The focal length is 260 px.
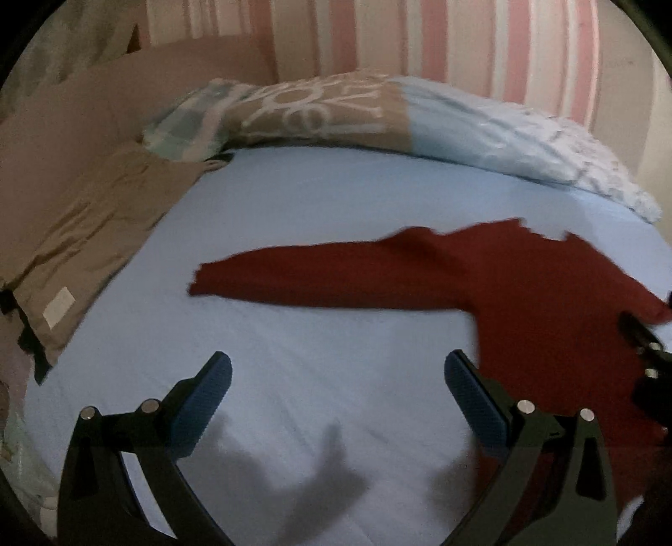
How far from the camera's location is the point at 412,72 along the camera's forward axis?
1.121m

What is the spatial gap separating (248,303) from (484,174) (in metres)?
0.631

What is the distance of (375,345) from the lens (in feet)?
0.892

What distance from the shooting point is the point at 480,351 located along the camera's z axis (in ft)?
0.814

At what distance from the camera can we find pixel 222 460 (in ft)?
0.614

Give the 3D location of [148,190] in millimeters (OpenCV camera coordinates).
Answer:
(-489, -223, 519)

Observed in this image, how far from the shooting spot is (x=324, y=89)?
630 millimetres

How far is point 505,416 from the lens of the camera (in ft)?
0.198

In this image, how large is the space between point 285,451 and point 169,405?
179 mm

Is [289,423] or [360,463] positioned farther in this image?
[289,423]

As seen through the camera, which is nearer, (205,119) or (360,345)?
(360,345)

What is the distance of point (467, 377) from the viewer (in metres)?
0.085

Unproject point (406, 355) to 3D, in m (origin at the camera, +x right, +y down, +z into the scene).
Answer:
(0.075, 0.085, 0.260)

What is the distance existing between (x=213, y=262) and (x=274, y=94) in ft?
2.104

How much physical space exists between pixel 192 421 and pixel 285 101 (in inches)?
32.22

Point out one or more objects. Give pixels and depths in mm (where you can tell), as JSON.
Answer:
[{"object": "folded tan cloth", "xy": [84, 235]}, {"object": "sweater", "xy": [546, 303], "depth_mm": 276}]

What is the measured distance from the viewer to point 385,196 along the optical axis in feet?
1.582

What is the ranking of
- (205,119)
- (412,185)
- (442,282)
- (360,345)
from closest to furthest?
(360,345), (442,282), (412,185), (205,119)
